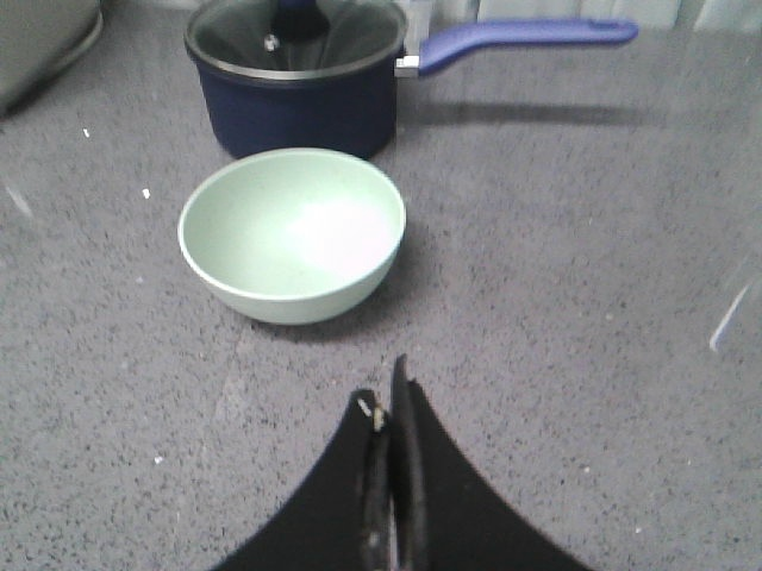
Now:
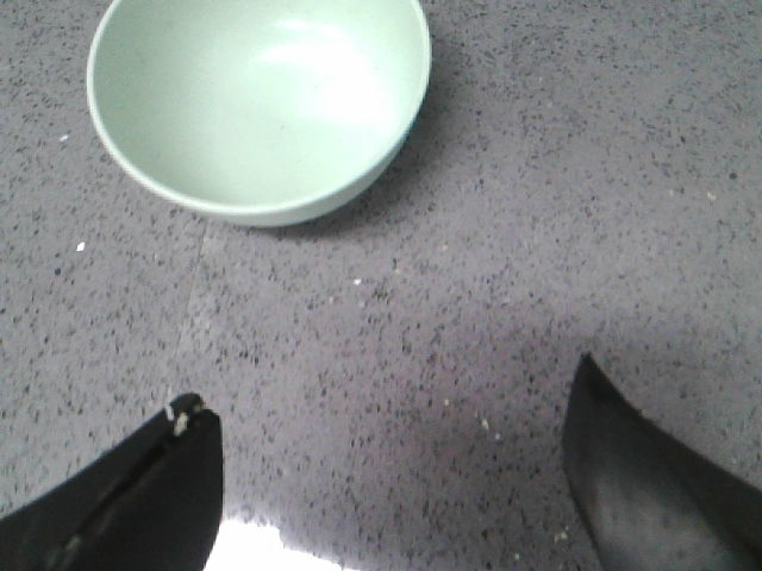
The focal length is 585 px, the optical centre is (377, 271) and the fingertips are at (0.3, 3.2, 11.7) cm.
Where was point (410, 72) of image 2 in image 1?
[392, 219]
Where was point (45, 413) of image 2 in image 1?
[101, 465]
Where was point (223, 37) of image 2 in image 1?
[264, 216]
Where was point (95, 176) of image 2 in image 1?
[161, 303]
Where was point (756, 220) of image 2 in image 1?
[643, 332]
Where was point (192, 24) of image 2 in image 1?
[245, 206]
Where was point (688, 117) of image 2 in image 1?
[587, 269]
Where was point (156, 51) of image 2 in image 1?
[219, 221]
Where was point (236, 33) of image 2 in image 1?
[273, 214]
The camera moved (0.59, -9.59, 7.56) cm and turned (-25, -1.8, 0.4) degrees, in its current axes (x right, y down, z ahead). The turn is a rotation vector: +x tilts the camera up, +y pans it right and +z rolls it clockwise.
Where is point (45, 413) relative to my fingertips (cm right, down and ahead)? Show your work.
Same point in image 1: (101, 465)
Lens distortion: small
With the camera's turn undone = (101, 465) rotated by (25, 1.8, -0.4) degrees = (135, 204)
Shift in y = 204 − 413 = -209 px
Pixels from centre = 204 − 271 = -67 px
Depth = (focal length × move down − pixels from centre × move ahead) / shift = (585 × (-9.59) − (-67) × 7.56) / (-209) = (-5610.15 − (-506.52)) / (-209) = -5103.63 / (-209) = 24.4 cm
Right of the camera ≈ -13.7 cm
Down from the camera ≈ 5.8 cm
From the fingertips = (right, down, depth) − fingertips = (-13.7, 5.8, 24.4) − (0.3, 3.2, 11.7) = (-14.0, 2.6, 12.7) cm
Between the fingers? no
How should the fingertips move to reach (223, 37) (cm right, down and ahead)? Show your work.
Same point in image 1: (264, 216)
Lens distortion: small
With the camera's turn undone = (264, 216) rotated by (25, 1.8, -0.4) degrees = (266, -70)
Shift in y = -70 − 37 = -107 px
Pixels from centre = -70 − 271 = -341 px
Depth = (focal length × move down − pixels from centre × move ahead) / shift = (585 × (-9.59) − (-341) × 7.56) / (-107) = (-5610.15 − (-2577.96)) / (-107) = -3032.19 / (-107) = 28.3 cm
Right of the camera = (x − centre x) × depth / focal length = (223 − 377) × 28.3 / 585 = -7.4 cm
Down from the camera = (y − centre y) × depth / focal length = (37 − 271) × 28.3 / 585 = -11.3 cm
From the fingertips = (right, down, depth) − fingertips = (-7.4, -11.3, 28.3) − (0.3, 3.2, 11.7) = (-7.7, -14.5, 16.6) cm
Between the fingers? no
